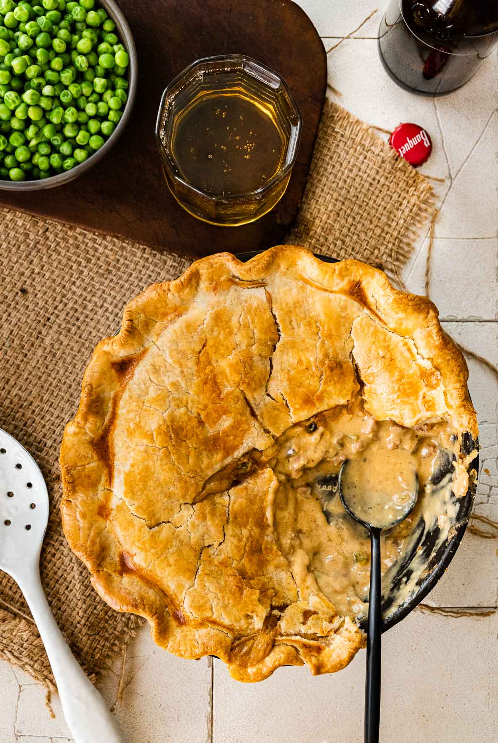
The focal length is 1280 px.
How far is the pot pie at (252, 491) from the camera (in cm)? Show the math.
Endpoints: (265, 250), (263, 680)
Real size: about 24.6 cm
Size in the image = sqrt((265 - 263)^2 + (680 - 250)^2) = 430 px
Distance = focal length * real size / size in the image = 1280 * 24.6 / 430 = 73.2 cm
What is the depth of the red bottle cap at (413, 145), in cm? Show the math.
Endpoints: (394, 129), (429, 158)
Real size: about 2.9 cm
Size in the image = sqrt((429 - 394)^2 + (158 - 129)^2) = 45 px
Distance = focal length * real size / size in the image = 1280 * 2.9 / 45 = 82.5 cm
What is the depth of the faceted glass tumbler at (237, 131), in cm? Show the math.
Endpoints: (228, 55), (228, 227)
Real size: about 10.6 cm
Size in the image = 227 - 55 = 172 px
Distance = focal length * real size / size in the image = 1280 * 10.6 / 172 = 78.9 cm
